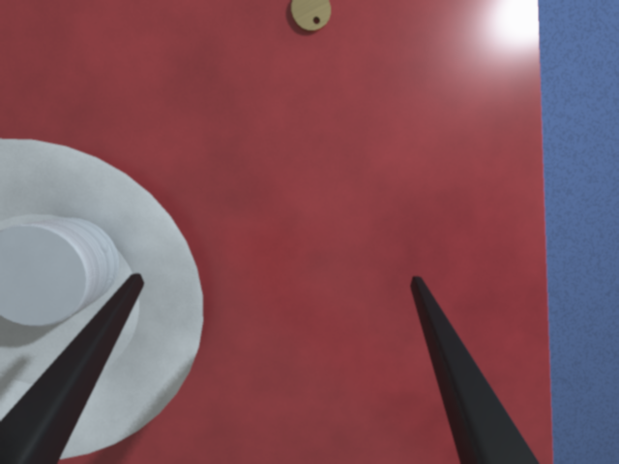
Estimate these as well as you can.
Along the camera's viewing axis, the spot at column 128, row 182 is 18 centimeters out.
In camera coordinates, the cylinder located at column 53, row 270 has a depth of 16 centimeters.
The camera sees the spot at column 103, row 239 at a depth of 18 centimeters.
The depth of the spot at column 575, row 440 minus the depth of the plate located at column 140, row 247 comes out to 108 centimeters.
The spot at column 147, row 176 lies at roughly 19 centimeters from the camera.
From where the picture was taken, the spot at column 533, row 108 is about 21 centimeters away.
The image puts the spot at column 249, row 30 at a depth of 19 centimeters.
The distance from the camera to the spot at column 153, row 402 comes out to 20 centimeters.
